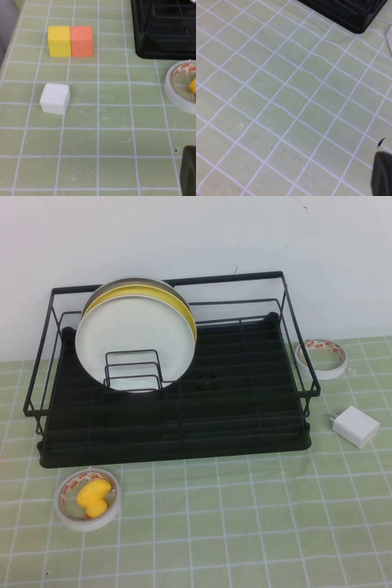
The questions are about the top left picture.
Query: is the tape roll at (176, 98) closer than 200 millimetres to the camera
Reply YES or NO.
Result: NO
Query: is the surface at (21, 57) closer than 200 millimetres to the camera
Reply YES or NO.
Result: NO
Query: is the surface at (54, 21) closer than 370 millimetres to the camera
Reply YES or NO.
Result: NO
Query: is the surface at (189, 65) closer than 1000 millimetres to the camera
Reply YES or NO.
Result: YES
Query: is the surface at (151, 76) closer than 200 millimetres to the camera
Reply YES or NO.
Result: NO
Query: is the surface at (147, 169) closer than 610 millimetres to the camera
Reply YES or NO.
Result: YES
